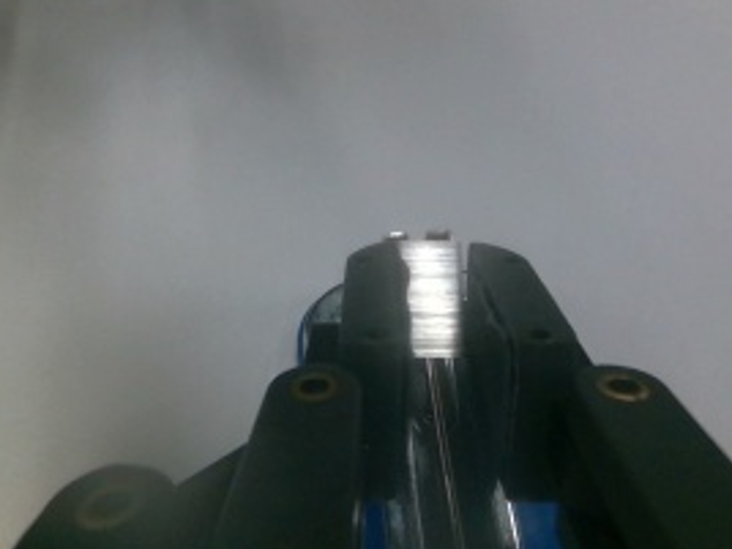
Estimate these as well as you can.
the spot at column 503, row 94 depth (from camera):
20.3 centimetres
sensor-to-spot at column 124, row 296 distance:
16.5 centimetres
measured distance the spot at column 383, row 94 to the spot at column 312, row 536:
17.6 centimetres
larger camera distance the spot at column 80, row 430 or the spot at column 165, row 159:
The spot at column 165, row 159
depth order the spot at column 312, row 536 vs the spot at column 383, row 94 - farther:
The spot at column 383, row 94
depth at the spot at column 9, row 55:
21.7 centimetres
